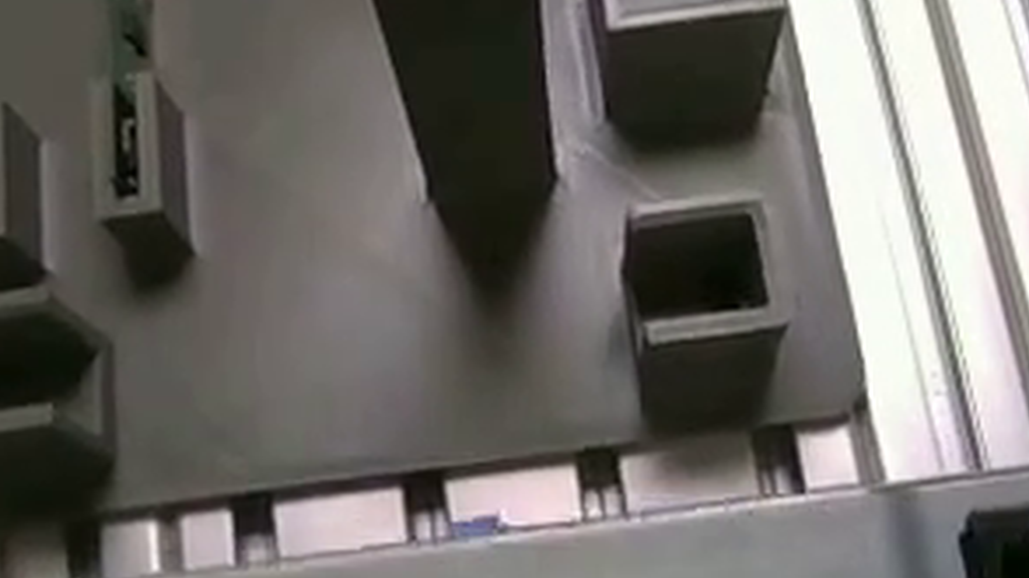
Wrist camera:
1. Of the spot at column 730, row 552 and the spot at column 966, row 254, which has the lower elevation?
the spot at column 966, row 254
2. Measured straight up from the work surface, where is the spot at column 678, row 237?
3.8 cm
